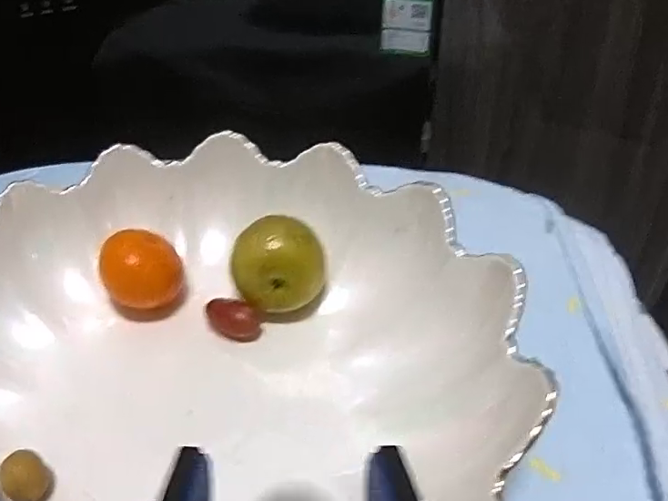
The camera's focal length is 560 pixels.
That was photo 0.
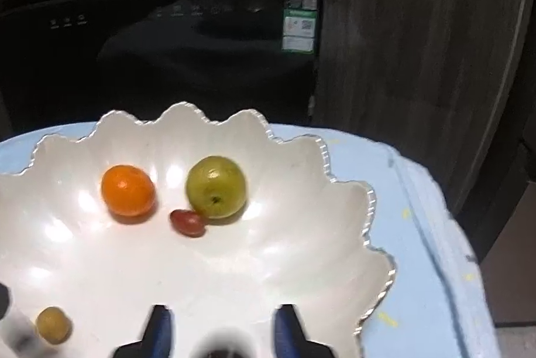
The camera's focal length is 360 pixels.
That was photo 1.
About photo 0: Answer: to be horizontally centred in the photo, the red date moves right.
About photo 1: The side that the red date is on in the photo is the left.
